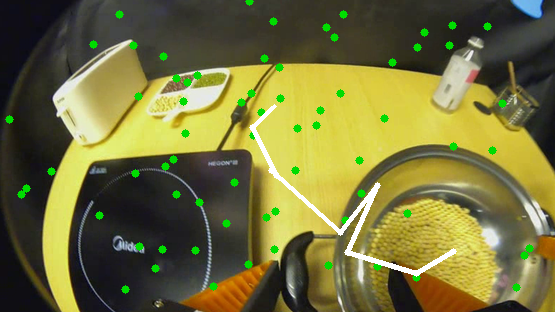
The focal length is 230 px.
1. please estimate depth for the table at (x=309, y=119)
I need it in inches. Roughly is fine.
about 14 inches
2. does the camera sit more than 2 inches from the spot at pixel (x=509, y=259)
yes
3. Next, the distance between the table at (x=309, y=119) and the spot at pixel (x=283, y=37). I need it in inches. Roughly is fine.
about 9 inches
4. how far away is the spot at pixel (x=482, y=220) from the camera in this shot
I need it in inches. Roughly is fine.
about 7 inches
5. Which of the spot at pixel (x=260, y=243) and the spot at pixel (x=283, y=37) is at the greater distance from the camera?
the spot at pixel (x=283, y=37)
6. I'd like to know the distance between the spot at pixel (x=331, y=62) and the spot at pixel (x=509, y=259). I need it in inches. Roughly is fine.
about 21 inches
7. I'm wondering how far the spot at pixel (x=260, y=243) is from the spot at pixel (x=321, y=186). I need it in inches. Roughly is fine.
about 4 inches
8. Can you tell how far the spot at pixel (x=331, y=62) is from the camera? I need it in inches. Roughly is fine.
about 19 inches
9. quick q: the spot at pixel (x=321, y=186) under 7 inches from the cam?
no
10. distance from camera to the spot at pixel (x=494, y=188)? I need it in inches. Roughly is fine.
about 7 inches
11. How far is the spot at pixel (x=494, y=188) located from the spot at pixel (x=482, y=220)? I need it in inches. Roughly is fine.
about 2 inches
